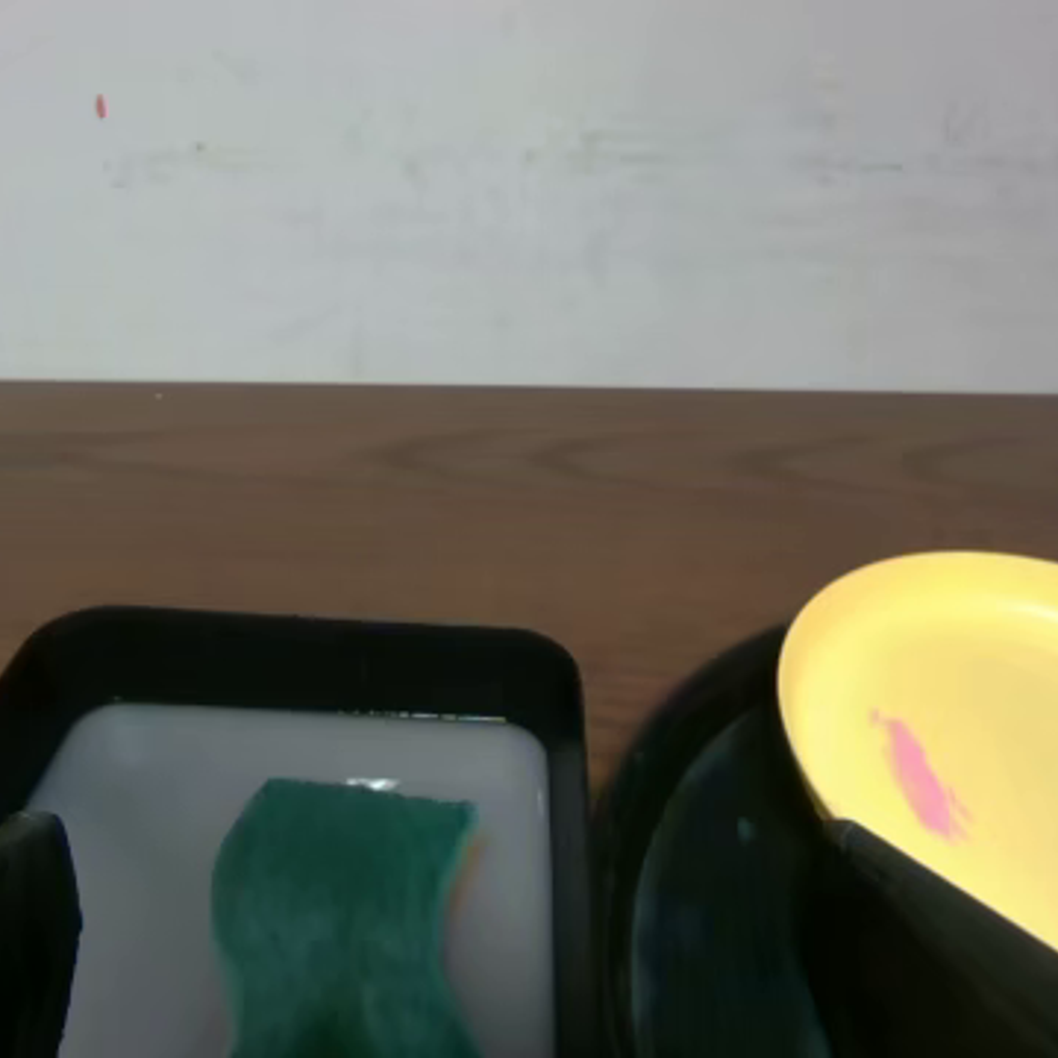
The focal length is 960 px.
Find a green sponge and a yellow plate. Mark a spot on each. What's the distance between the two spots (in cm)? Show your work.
Green sponge: pixel (336, 862), depth ≈ 25.6 cm
Yellow plate: pixel (1041, 724), depth ≈ 33.1 cm
Gap across the image ≈ 23.9 cm
Depth gap = 33.1 − 25.6 = 7.5 cm
Total distance = √(gap across the image² + depth gap²) = √(23.9² + 7.5²) = 25.0 cm
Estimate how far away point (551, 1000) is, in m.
0.253
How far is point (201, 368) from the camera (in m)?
0.611
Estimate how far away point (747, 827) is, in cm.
30.5
